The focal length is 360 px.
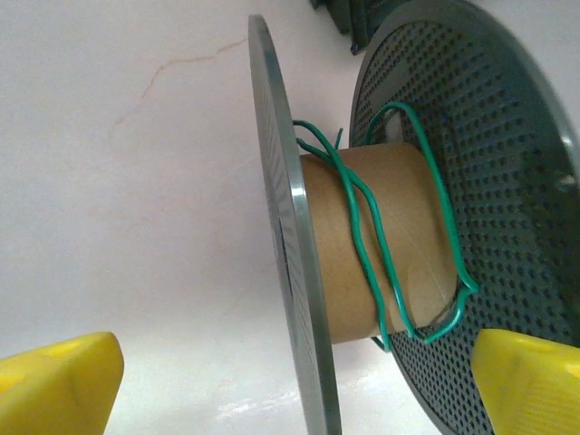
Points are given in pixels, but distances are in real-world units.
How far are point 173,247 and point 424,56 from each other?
0.671ft

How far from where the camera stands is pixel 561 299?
0.089 m

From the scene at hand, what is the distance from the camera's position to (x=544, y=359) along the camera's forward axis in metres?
0.072

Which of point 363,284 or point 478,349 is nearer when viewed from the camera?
point 478,349

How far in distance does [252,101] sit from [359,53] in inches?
3.55

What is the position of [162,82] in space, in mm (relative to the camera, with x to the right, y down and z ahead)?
(-94, -99, 260)

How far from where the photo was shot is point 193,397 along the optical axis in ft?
0.861

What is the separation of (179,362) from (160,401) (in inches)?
1.28

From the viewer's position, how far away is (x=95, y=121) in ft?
0.841

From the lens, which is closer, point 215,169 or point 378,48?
point 378,48

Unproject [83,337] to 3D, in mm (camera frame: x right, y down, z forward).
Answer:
(-51, 30, 87)

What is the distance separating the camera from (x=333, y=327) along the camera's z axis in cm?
13.5

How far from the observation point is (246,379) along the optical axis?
26.6 cm

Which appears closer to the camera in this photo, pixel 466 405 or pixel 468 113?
pixel 468 113

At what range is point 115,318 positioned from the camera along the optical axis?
25.8 centimetres

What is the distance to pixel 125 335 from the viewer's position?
25.8 centimetres

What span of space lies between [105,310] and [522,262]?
260 millimetres

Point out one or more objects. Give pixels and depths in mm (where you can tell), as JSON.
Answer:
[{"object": "grey disc", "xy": [507, 182], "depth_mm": 100}, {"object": "green cables", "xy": [357, 237]}, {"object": "brown core", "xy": [413, 227], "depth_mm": 128}]
